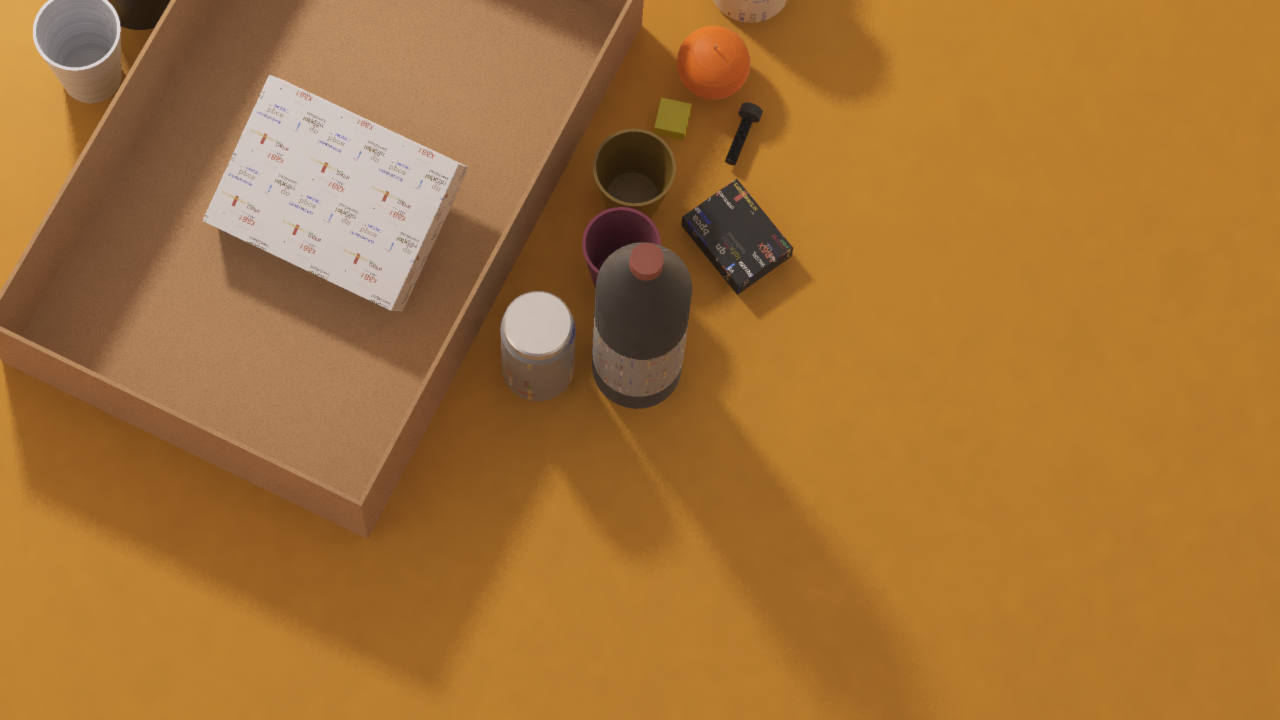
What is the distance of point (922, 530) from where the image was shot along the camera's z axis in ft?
10.328

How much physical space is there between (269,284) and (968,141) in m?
0.712

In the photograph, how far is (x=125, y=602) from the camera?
3.103 m

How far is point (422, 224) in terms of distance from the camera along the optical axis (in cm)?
313.9

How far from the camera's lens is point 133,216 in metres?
3.220

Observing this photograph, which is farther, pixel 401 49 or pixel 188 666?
pixel 401 49

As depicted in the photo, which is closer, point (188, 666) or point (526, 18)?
point (188, 666)

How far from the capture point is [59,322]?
3184 mm

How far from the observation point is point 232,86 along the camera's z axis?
10.714ft

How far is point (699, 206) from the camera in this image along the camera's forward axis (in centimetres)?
321.5

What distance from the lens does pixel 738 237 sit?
126.25 inches

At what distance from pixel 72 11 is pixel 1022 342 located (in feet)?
3.242

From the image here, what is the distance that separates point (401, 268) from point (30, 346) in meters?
0.360

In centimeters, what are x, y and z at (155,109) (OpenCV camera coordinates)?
(-48.4, -25.0, 325.6)

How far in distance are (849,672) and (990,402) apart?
306mm

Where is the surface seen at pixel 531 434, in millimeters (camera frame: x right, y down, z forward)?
(-105, 72, 3166)
